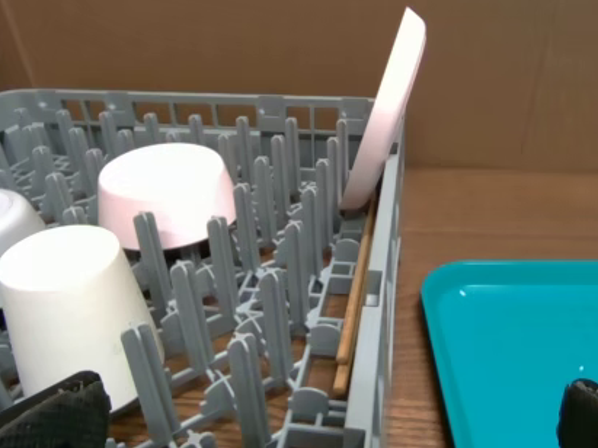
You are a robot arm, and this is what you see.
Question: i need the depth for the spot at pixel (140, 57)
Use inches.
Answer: It's roughly 23.3in from the lens.

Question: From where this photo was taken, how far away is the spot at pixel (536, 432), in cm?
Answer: It's 25.7cm away.

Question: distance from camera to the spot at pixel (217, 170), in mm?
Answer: It's roughly 379mm from the lens.

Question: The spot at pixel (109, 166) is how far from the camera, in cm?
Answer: The spot at pixel (109, 166) sits about 39.4cm away.

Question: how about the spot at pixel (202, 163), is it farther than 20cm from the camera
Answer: Yes

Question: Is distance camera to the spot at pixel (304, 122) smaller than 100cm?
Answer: Yes

